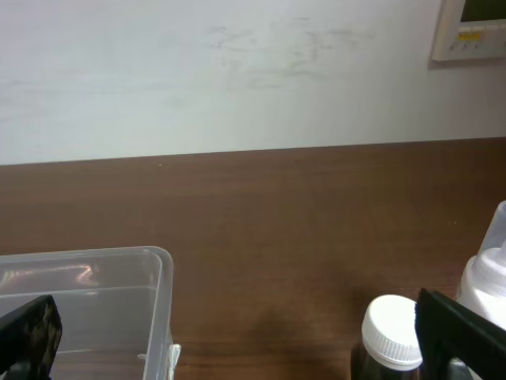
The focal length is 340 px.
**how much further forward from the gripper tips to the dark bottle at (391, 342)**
4.9 cm

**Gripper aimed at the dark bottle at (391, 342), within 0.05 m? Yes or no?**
no

